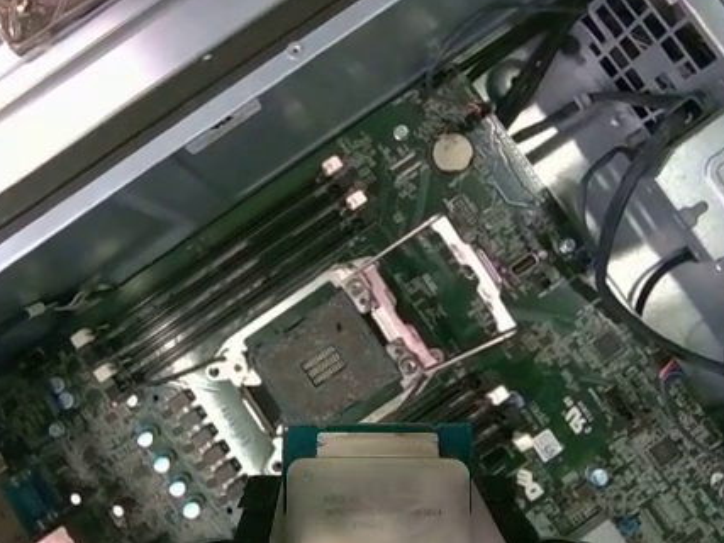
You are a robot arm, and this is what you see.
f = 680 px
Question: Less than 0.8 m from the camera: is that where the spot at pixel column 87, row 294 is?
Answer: yes

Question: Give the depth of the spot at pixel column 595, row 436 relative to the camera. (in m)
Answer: Estimated at 0.338 m.

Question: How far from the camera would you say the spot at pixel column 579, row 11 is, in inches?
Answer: It's 13.0 in away.

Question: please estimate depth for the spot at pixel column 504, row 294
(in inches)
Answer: The depth is 13.4 in.

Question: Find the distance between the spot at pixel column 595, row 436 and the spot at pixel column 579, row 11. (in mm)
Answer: Best guess: 211 mm.

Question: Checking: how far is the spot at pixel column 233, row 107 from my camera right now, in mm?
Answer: I'd estimate 191 mm.

